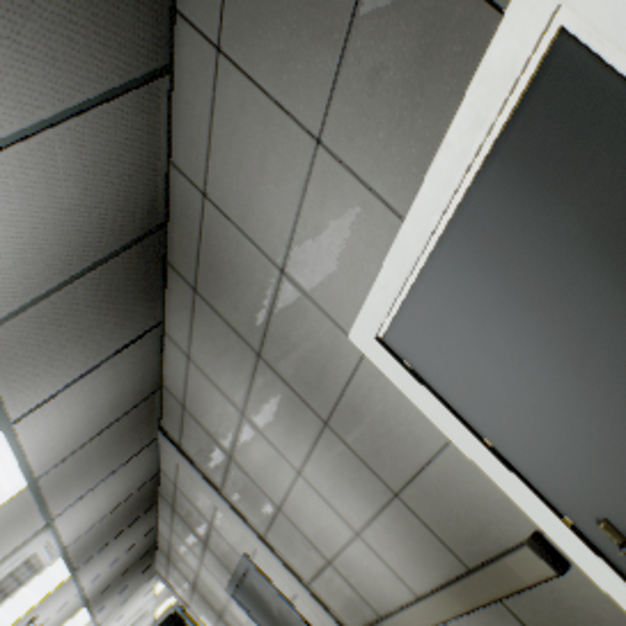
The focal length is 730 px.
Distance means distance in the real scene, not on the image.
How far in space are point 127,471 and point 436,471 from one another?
149 inches

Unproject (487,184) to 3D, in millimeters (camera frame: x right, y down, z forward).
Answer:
(479, -348, 1922)

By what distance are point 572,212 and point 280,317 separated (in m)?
1.80

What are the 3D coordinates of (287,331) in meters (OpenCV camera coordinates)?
(-0.09, 0.08, 3.40)

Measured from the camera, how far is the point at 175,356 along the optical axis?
480cm

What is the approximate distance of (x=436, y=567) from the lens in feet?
12.2

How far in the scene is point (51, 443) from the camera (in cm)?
466

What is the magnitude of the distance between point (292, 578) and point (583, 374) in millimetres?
4250

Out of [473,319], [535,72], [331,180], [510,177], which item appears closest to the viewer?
[535,72]

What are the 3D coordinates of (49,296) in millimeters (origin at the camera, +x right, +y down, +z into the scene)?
(-1121, -79, 3378)

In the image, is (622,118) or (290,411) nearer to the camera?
(622,118)

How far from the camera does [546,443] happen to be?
7.87 ft

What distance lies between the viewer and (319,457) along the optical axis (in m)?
4.01

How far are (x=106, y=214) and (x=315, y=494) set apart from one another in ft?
6.89

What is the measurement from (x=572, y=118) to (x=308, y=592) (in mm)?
4844

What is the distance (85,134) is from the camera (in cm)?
271

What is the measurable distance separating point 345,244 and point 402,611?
104 inches

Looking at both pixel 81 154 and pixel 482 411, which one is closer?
pixel 482 411

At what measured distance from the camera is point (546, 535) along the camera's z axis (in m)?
2.77

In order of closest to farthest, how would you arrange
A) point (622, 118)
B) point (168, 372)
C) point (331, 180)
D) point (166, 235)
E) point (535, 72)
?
1. point (622, 118)
2. point (535, 72)
3. point (331, 180)
4. point (166, 235)
5. point (168, 372)

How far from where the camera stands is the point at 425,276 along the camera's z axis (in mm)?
2362

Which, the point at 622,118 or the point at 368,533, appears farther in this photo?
the point at 368,533

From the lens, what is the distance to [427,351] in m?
2.61
